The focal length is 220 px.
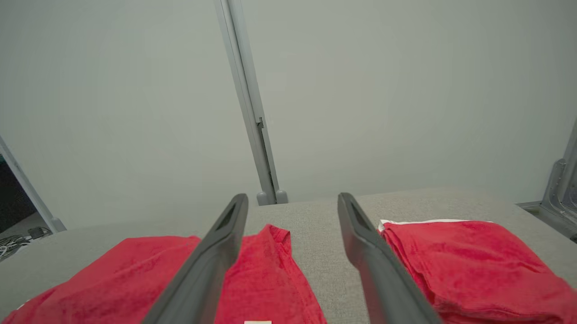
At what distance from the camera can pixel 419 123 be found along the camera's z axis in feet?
2.121

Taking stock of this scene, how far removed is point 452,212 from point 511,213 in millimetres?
82

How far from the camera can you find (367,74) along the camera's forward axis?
605mm

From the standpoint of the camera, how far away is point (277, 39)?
59.1cm

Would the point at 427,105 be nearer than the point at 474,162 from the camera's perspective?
Yes

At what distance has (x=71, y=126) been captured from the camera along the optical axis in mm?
741

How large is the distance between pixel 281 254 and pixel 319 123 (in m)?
0.480

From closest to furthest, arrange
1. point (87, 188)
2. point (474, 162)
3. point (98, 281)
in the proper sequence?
point (98, 281), point (474, 162), point (87, 188)

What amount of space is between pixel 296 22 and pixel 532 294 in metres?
0.668

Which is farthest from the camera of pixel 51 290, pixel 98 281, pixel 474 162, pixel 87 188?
pixel 87 188

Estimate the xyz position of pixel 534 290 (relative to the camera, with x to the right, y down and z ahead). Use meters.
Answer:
(0.201, 0.091, 0.170)

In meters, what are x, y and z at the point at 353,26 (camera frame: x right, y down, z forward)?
(0.168, -0.396, 0.563)

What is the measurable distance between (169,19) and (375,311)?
2.600 ft

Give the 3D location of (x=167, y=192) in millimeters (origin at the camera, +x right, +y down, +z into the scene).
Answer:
(-448, 46, 824)

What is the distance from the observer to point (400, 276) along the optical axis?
64mm

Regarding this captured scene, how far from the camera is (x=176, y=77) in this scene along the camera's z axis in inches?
25.77

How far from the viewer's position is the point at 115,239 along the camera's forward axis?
0.425 metres

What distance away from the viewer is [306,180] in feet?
2.479

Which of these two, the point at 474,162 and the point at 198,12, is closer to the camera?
the point at 198,12

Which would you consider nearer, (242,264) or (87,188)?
(242,264)

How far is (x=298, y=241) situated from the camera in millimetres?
328

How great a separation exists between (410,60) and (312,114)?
11.50 inches

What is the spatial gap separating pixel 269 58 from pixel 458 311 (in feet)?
2.142
